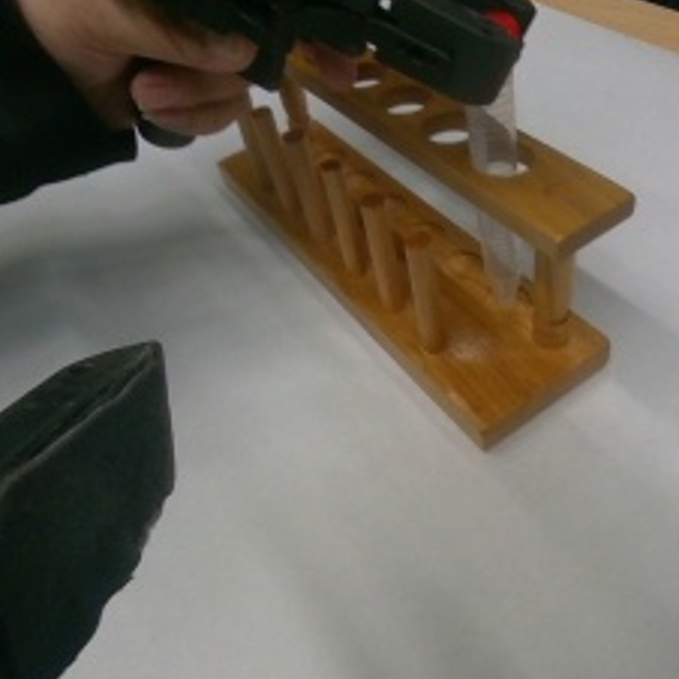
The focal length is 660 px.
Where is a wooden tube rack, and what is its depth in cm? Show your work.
Position in the image: (497, 359)
Edge pixels: (309, 66), (599, 367)
Span in the image = √((599 − 309)² + (367 − 66)²) = 418 px
Actual span ≈ 17.9 cm
Depth = focal length × actual span ÷ span in the image = 660 × 17.9 ÷ 418 = 28.3 cm
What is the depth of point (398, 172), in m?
0.385
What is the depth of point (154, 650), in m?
0.209
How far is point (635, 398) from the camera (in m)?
0.260
